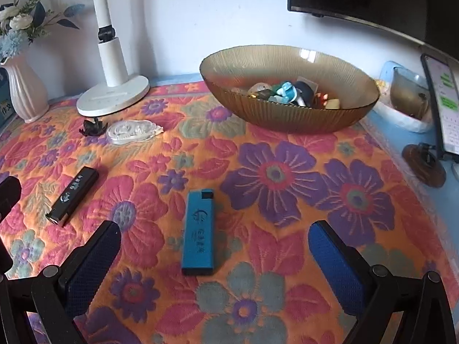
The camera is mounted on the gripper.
How wide do my fingers need to spread to hold the blue lighter @ (199, 232)?

2.4cm.

Which of these two is further from the camera: the bowl, the blue lighter @ (199, 232)?

The bowl.

camera to the black lighter @ (74, 190) distance pls

21.3cm.

